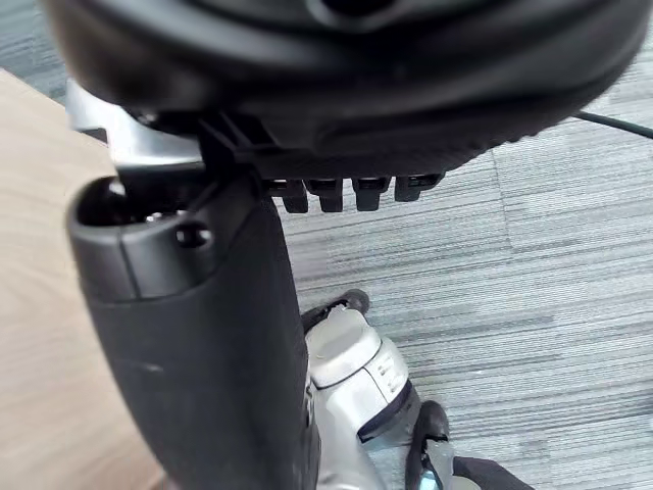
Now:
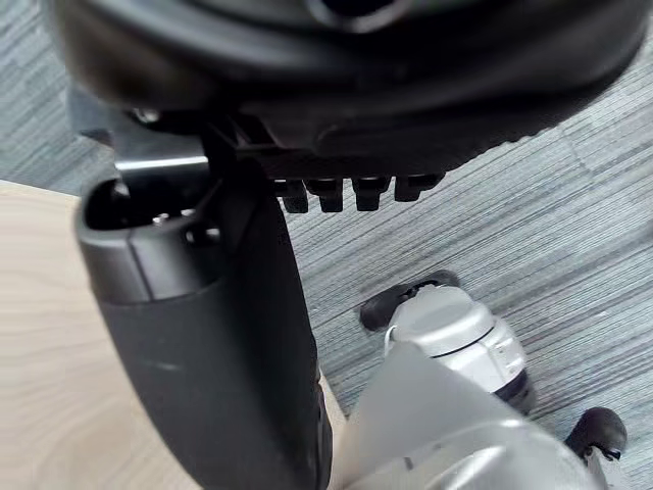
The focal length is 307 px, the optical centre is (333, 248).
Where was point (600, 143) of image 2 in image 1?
[529, 227]
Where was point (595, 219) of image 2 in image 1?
[502, 290]
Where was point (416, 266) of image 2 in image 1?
[343, 277]
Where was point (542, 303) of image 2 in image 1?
[434, 346]
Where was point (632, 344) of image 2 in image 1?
[494, 407]
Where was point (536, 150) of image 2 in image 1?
[476, 214]
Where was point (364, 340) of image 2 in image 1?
hidden
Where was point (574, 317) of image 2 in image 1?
[456, 368]
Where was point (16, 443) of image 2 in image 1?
out of view
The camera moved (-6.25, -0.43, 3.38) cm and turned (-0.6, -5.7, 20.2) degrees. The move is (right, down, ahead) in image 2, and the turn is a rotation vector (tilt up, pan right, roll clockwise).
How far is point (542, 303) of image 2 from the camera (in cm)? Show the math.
Match in image 1: (434, 346)
Lens distortion: small
Without the rotation = (434, 346) rotated by (0.6, 5.7, -20.2) degrees = (497, 299)
Disparity in x = 497 - 542 = -45 px
Pixels from centre = 497 - 333 = 164 px
Depth = (focal length * move right - pixels from centre * move ahead) / disparity = (307 * (-6.25) - 164 * 3.38) / (-45) = (-1918.75 - 554.32) / (-45) = -2473.07 / (-45) = 55.0 cm
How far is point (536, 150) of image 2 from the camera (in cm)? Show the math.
Match in image 1: (476, 214)
Lens distortion: small
Without the rotation = (476, 214) rotated by (0.6, 5.7, -20.2) degrees = (492, 154)
Disparity in x = 492 - 536 = -44 px
Pixels from centre = 492 - 333 = 159 px
Depth = (focal length * move right - pixels from centre * move ahead) / disparity = (307 * (-6.25) - 159 * 3.38) / (-44) = (-1918.75 - 537.42) / (-44) = -2456.17 / (-44) = 55.8 cm
